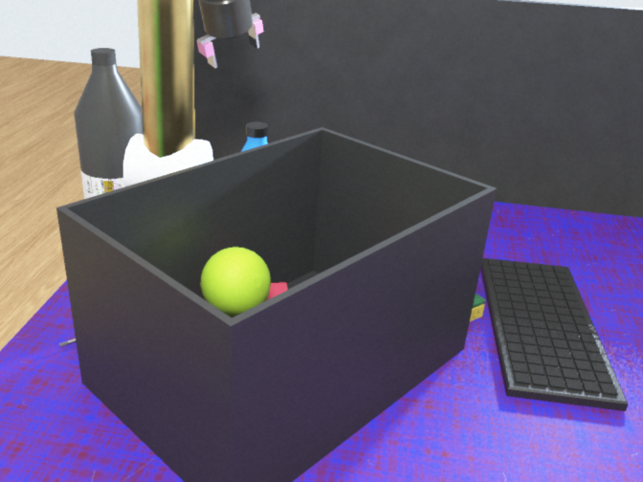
The keyboard at x=547, y=337 farther than the surface at x=120, y=396 by?
[a] 3.3 inches [b] 6.9 inches
b
Taking depth into account, what's the distance between the keyboard at x=547, y=337 and the surface at x=120, y=396?
[a] 11.7 inches [b] 20.5 inches
b
Let me know the depth of the surface at x=237, y=301.
[a] 20.0 inches [b] 28.7 inches [c] 59.2 inches [d] 41.2 inches
b
Measure the straight-line distance from the surface at x=360, y=401 to the surface at x=180, y=310.
[a] 9.5 inches [b] 4.6 inches
a
